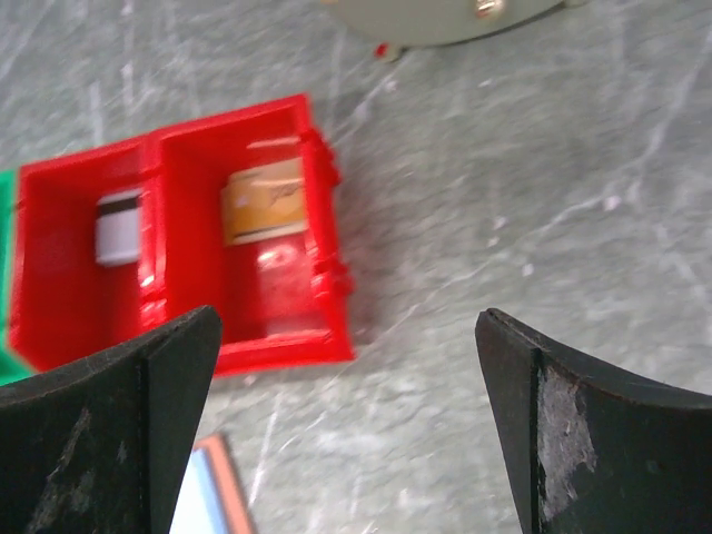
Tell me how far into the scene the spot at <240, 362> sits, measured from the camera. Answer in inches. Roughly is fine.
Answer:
Roughly 12 inches from the viewpoint.
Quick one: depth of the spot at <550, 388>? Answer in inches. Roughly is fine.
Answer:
It's roughly 4 inches from the lens.
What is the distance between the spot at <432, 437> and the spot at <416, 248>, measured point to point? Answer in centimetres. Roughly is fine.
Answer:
About 14 centimetres apart.
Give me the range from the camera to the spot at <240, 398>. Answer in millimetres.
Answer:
It's about 343 millimetres away.
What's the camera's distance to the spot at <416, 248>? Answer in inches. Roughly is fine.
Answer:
About 13 inches.
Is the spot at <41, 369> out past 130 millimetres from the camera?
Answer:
Yes.
